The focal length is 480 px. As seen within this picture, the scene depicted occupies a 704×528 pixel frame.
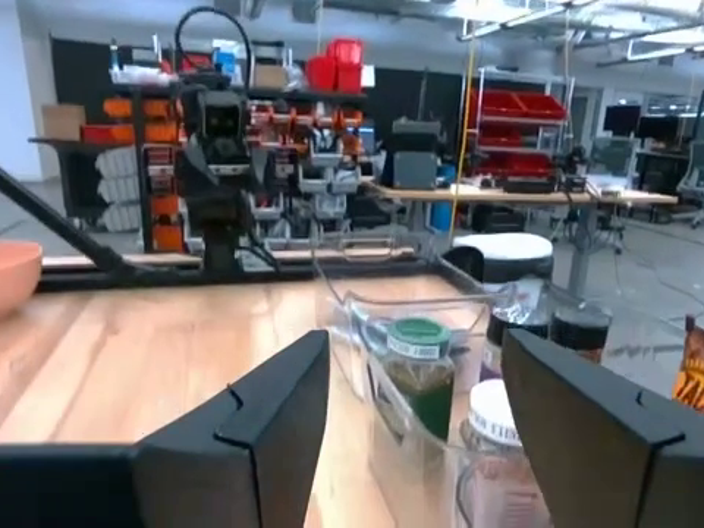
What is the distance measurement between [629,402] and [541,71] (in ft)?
19.552

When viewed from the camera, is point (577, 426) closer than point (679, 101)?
Yes

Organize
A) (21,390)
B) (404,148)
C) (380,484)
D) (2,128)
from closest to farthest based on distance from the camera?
(380,484) → (21,390) → (404,148) → (2,128)

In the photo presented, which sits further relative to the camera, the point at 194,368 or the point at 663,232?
the point at 663,232

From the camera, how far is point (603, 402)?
0.220ft

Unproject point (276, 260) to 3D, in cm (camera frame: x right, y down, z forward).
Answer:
(-12.2, -0.6, 78.1)

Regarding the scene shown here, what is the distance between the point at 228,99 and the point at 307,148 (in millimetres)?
1803

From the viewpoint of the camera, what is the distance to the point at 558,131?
142.90 inches

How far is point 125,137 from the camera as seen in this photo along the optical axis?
2718mm

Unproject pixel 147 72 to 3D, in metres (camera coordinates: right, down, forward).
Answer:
(-1.047, -0.981, 2.460)

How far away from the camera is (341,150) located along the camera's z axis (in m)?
2.340

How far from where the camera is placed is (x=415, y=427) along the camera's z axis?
253mm

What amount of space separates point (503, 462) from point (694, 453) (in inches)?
7.81

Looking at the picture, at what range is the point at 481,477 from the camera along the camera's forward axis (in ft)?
0.779

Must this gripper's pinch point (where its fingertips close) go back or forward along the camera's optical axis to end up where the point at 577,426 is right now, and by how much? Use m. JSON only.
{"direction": "back", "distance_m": 0.036}

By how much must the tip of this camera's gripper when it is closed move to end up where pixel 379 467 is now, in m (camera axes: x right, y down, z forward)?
(0.005, 0.128, 0.233)

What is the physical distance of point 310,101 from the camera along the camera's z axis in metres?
2.290

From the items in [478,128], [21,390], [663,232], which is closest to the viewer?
[21,390]

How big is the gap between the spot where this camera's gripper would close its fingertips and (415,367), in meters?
0.217

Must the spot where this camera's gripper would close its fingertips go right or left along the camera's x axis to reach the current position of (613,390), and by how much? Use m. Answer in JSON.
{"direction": "right", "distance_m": 0.026}

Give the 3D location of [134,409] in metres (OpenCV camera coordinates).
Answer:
(-0.190, 0.128, 0.419)

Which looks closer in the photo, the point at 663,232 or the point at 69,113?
the point at 69,113

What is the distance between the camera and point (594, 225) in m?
2.980

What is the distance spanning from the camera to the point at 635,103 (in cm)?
504.0

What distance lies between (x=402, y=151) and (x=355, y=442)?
2.145 m

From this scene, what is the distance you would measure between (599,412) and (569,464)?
14 millimetres

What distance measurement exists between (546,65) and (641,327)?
373.6 cm
